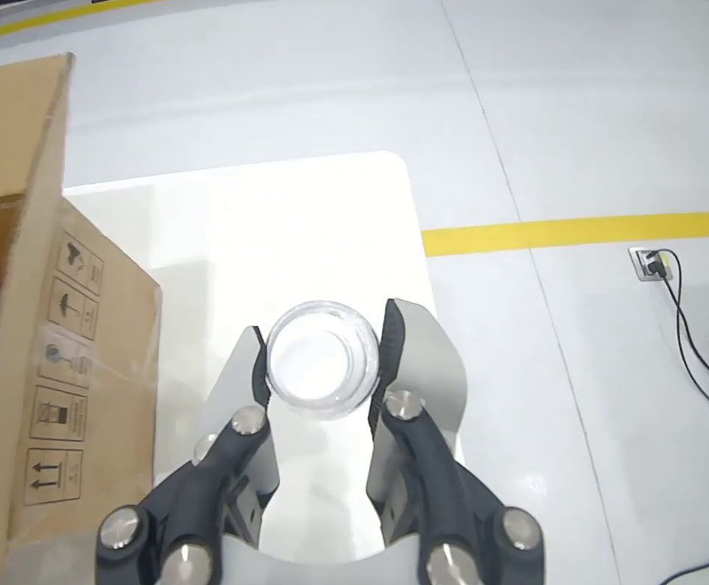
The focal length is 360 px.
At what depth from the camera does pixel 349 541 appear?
302 millimetres

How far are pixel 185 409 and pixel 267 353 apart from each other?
0.954 feet

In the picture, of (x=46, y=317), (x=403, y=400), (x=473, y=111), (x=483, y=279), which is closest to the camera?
(x=403, y=400)

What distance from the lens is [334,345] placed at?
0.356 ft

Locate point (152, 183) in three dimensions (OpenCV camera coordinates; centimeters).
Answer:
(-26.3, -13.8, 45.2)

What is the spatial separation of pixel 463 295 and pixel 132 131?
52.66 inches

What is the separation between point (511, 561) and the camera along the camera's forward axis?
0.196 feet

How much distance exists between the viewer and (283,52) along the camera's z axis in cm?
150.6

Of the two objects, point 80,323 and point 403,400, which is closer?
point 403,400

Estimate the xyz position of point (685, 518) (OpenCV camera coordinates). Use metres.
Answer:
(0.801, 0.542, 0.801)

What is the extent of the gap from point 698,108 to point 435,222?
1298 millimetres

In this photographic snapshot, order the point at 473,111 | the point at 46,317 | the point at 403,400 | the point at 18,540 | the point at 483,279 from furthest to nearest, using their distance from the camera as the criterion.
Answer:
the point at 473,111
the point at 483,279
the point at 46,317
the point at 18,540
the point at 403,400

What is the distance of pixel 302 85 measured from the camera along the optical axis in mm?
1422

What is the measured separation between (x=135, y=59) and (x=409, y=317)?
6.443 feet

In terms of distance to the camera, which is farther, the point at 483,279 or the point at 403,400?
the point at 483,279

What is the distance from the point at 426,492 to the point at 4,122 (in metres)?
0.383

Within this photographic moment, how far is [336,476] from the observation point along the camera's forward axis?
1.059 ft

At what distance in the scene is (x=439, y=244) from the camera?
1120mm

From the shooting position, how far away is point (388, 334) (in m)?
0.112

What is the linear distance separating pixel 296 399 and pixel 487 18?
6.774 ft

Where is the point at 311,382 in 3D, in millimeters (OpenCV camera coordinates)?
(-13, 28, 105)

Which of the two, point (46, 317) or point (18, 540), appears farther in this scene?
point (46, 317)

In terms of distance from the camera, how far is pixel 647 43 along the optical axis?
1.579 meters
